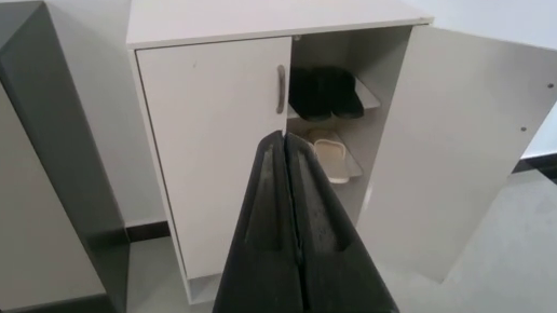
**Question:** how much farther is point (399, 289) compared to point (201, 117)
Use cm.
**Answer:** The distance from the camera to point (399, 289) exceeds that to point (201, 117) by 47.3 cm.

**Question:** How much deeper does point (542, 42) sit in the image than point (182, 263)? Use cm.
**Answer:** The additional distance from the camera to point (542, 42), beyond point (182, 263), is 26.2 cm.

**Question:** What's the depth of point (422, 214) in this frame? Use cm.
**Answer:** Looking through the camera, point (422, 214) is about 82.0 cm away.

**Question:** Depth ordering question: point (372, 230) in front of point (37, 268) relative to the camera? Return a boolean.
**Answer:** False

**Question:** What's the spatial distance between point (372, 230) and point (422, 214)? Use cm.
**Answer:** A straight line from point (372, 230) to point (422, 214) would be 14.7 cm long.

